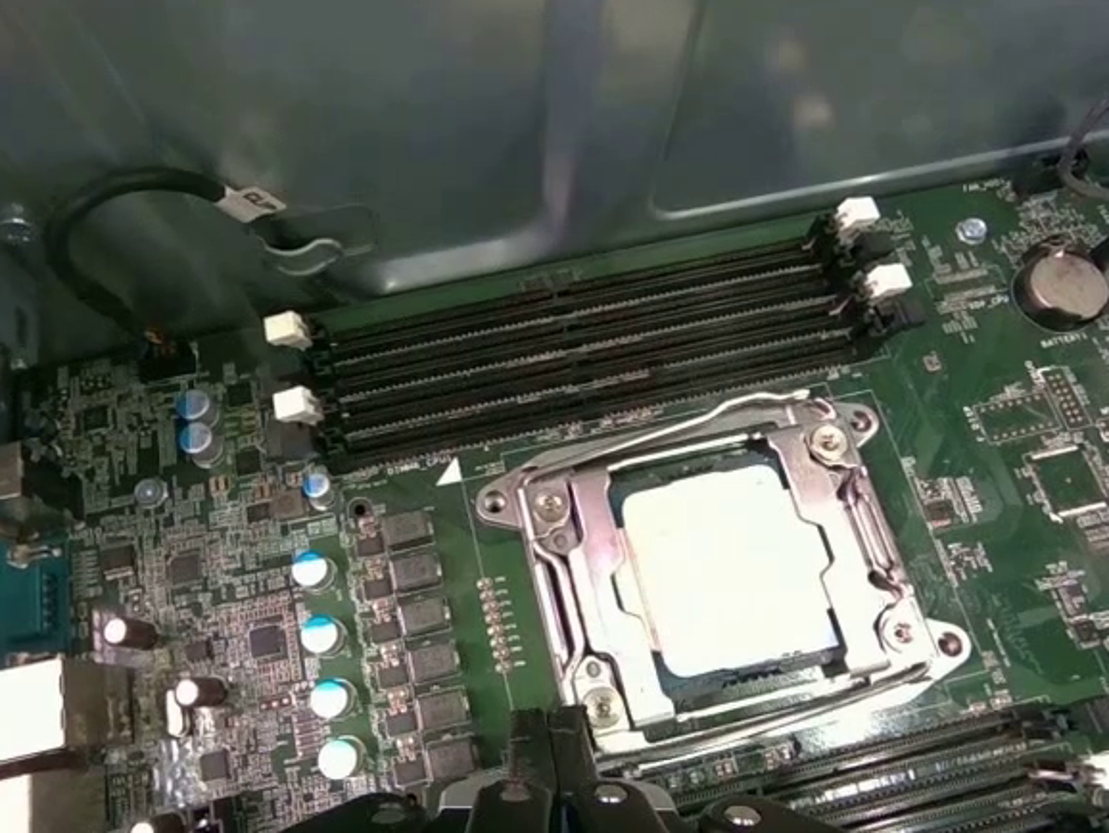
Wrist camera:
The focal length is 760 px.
the cpu z-depth: 174mm
the cpu est. width: 45mm
